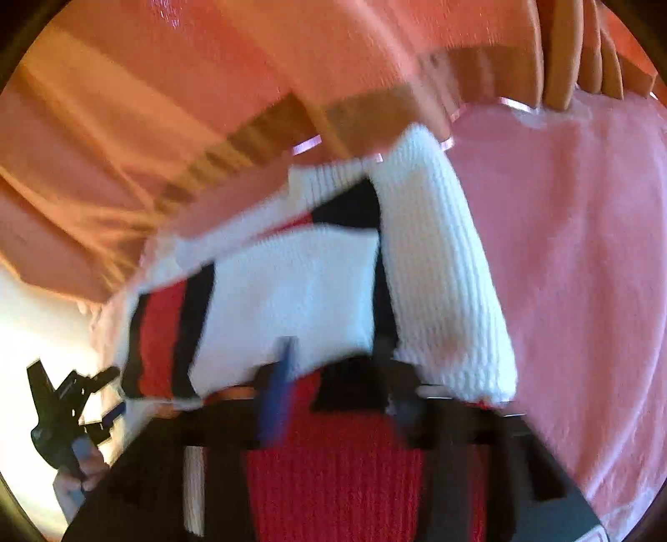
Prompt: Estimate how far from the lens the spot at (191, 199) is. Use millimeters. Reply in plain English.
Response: Approximately 355 mm.

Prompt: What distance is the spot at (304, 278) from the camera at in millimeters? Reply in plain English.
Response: Looks like 171 mm.

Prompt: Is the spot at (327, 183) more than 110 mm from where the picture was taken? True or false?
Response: True

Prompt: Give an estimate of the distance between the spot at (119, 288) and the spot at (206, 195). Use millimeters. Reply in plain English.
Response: That's roughly 327 mm.

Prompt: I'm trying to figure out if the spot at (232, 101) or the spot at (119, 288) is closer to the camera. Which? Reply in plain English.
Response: Should be the spot at (232, 101).

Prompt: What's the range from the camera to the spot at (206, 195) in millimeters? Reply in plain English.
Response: Roughly 343 mm.

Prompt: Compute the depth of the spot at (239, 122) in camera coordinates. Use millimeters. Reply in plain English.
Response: Maybe 243 mm.

